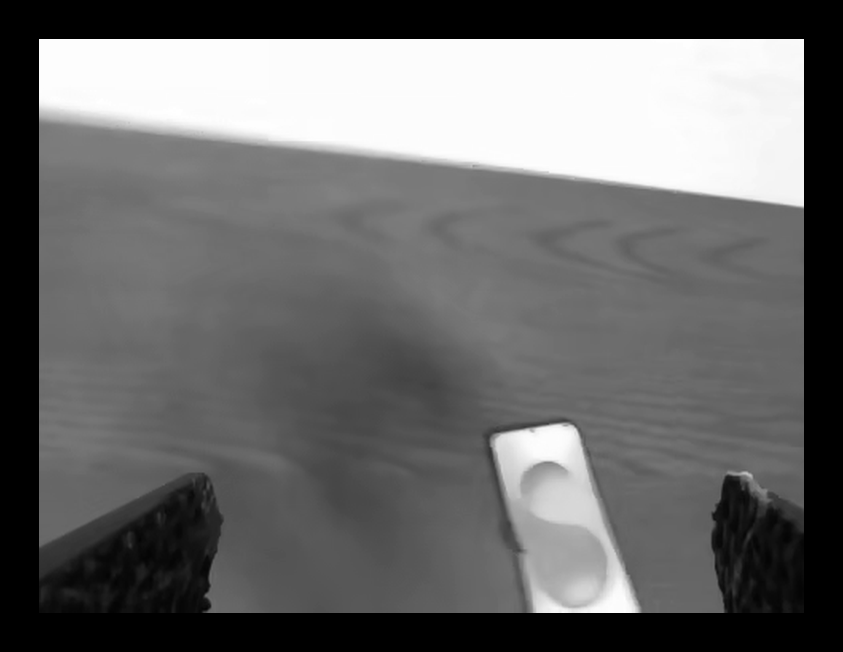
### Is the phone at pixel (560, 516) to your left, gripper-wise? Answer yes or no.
no

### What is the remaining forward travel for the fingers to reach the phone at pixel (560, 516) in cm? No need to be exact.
roughly 20 cm

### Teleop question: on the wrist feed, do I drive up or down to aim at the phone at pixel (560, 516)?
down

